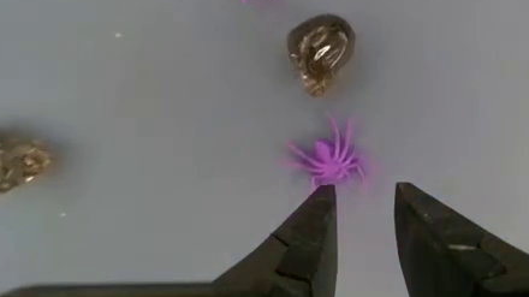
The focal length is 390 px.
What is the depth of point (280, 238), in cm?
7.3
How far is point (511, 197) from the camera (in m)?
0.146
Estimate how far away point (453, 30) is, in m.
0.126
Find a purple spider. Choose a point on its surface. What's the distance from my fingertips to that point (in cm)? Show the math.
Where the fingertips would meet: pixel (362, 209), depth ≈ 10.9 cm
Purple spider: pixel (333, 161), depth ≈ 13.6 cm
Ahead = object depth - fingertip depth = 13.6 - 10.9 = 2.7 cm
Right of the fingertips ≈ -0.7 cm
Down from the fingertips ≈ -1.2 cm
Straight-line distance = √(ahead² + right² + down²) = √(2.7² + (-0.7)² + (-1.2)²) = 3.0 cm
